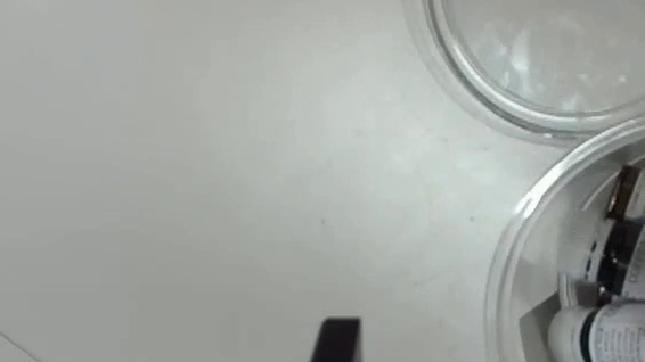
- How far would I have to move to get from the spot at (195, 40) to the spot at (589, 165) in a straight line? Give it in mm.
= 168
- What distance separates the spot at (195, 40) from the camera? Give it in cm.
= 35.7
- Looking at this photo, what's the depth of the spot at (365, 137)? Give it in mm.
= 327
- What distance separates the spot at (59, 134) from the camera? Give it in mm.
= 392
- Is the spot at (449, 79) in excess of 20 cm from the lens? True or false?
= true
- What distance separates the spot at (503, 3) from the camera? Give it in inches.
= 11.7
